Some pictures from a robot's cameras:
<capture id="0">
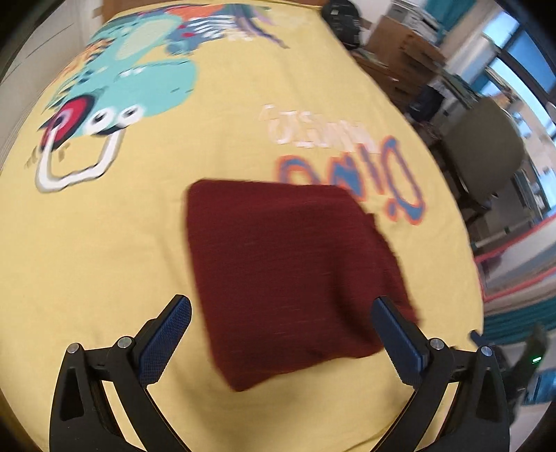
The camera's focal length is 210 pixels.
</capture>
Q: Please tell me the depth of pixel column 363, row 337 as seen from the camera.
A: 0.195 m.
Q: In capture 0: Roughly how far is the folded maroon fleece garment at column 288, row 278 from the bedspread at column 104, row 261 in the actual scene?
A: 0.251 m.
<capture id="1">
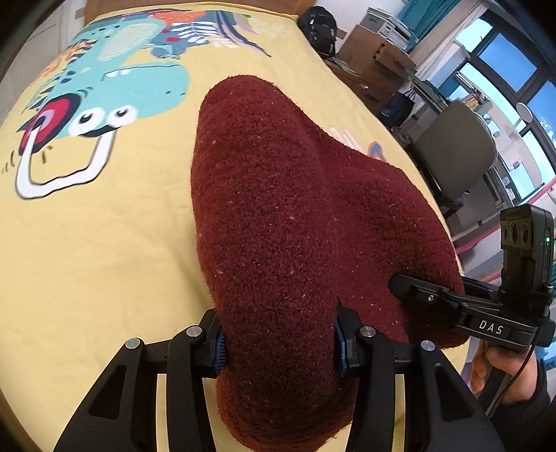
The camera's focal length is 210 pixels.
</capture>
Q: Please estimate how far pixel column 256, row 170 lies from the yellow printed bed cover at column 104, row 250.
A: 0.234 m.
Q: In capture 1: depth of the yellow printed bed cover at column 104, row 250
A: 0.193 m.
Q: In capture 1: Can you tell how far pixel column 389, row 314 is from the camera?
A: 0.123 m.
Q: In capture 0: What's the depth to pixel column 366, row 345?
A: 0.196 m.
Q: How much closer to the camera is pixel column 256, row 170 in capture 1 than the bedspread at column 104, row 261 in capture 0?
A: 0.142 m.
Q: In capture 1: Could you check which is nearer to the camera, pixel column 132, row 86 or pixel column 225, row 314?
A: Pixel column 225, row 314.
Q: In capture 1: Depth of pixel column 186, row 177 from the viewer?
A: 0.271 m.
